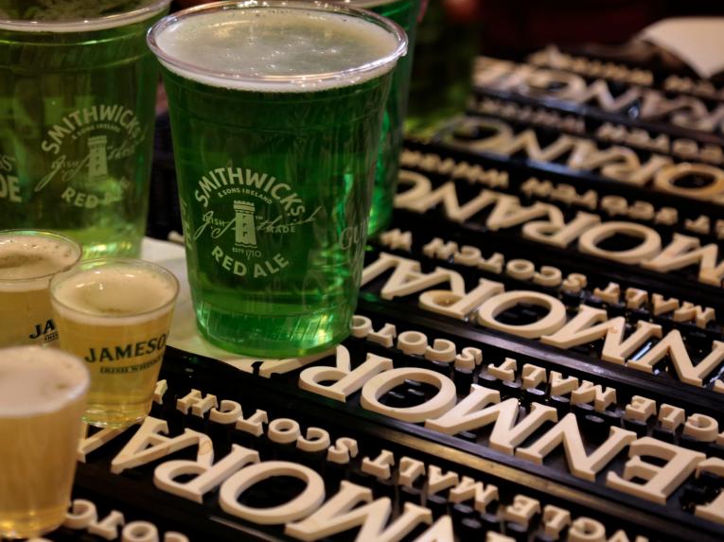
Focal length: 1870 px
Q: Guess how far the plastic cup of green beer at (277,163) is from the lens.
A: Around 68.4 cm
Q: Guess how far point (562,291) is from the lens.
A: Around 78.6 cm
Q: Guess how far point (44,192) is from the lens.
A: Around 73.8 cm
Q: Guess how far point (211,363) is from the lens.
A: Around 72.0 cm
